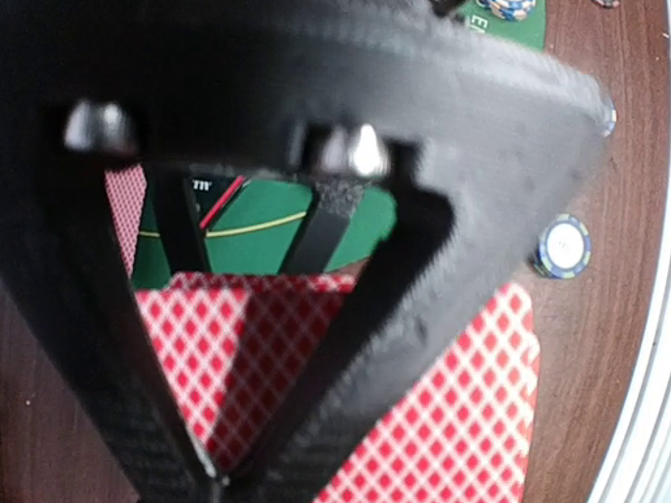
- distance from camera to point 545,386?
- Roughly 10.1 inches.
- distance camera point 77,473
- Its depth is about 9.4 inches.
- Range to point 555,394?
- Somewhere near 10.1 inches.
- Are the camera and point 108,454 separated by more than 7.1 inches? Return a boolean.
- True
